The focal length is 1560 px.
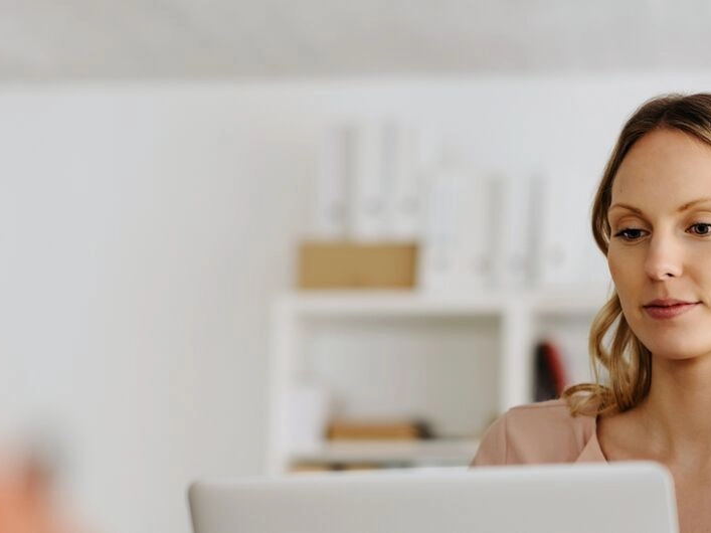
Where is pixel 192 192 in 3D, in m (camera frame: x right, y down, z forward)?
(-0.44, -0.20, 4.34)

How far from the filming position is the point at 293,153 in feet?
14.0

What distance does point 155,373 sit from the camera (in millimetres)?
4293

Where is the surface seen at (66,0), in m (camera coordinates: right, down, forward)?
(-0.65, -0.60, 3.64)

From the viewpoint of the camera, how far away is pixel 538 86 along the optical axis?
13.6ft

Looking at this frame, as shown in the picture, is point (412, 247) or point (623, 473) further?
point (412, 247)

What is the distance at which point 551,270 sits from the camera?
3769 millimetres

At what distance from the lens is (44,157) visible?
4434 mm

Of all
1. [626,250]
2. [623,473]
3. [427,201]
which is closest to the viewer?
[623,473]

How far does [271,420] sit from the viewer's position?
386 cm

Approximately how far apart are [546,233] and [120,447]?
132cm

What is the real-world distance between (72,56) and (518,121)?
117 cm

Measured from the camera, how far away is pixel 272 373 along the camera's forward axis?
390 centimetres

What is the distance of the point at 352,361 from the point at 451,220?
55cm

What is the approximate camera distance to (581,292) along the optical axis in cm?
376

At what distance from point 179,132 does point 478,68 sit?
86 centimetres

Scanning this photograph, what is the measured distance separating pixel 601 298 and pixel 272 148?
1089mm

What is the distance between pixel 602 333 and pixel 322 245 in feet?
7.61

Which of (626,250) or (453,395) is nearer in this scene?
(626,250)

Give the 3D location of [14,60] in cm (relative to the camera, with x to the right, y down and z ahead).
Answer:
(-88, -54, 421)

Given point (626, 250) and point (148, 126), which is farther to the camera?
point (148, 126)

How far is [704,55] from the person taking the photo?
389 centimetres

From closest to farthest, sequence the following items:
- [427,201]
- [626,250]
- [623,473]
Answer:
1. [623,473]
2. [626,250]
3. [427,201]
